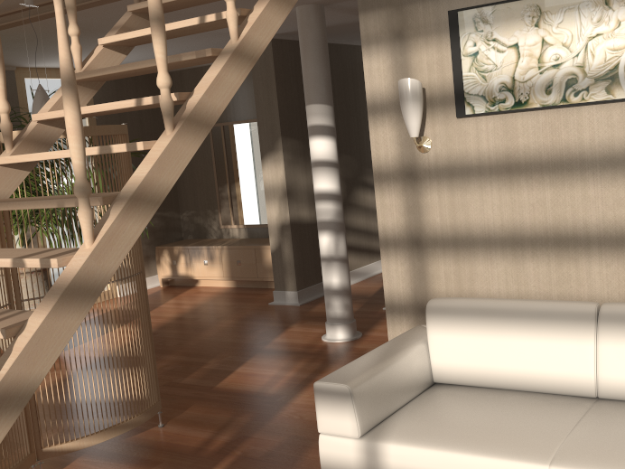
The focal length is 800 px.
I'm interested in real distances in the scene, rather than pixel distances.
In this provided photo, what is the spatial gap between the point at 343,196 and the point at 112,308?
253cm

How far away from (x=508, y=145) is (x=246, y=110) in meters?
5.33

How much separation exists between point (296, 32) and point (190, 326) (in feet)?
8.83

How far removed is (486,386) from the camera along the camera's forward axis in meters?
3.28

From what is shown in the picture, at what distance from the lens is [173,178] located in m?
2.84

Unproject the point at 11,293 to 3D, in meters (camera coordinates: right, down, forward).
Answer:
(-1.38, 0.27, 3.71)

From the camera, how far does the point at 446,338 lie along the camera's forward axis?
337cm

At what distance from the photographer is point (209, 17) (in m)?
3.36

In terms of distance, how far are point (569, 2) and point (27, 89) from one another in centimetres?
579

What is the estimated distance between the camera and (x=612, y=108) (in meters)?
3.31

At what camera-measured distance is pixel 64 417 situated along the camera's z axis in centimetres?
473

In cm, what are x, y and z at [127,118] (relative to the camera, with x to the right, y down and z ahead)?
(-200, -126, 871)

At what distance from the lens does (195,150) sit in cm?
293

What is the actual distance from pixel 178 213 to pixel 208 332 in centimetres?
307

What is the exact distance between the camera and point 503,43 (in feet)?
11.5

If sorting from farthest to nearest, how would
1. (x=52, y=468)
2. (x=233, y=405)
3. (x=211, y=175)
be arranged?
(x=211, y=175) > (x=233, y=405) > (x=52, y=468)

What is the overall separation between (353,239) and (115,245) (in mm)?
5539

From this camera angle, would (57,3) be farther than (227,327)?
No

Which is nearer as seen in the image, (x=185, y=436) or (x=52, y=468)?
(x=52, y=468)

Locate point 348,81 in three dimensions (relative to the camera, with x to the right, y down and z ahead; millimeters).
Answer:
(359, -1534, 8011)

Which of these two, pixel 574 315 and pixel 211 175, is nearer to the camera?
pixel 574 315

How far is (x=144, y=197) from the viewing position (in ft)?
8.94

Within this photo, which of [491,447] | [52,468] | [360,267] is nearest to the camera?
[491,447]
